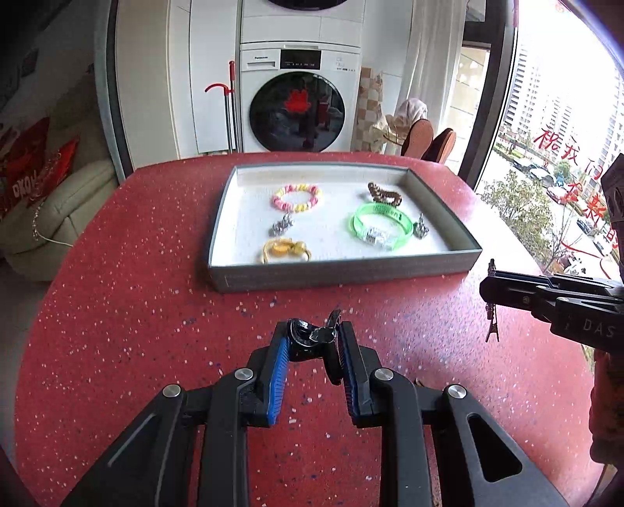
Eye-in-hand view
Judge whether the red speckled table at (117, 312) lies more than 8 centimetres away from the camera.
Yes.
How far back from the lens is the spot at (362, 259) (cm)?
20.4
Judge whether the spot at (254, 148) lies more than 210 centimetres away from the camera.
No.
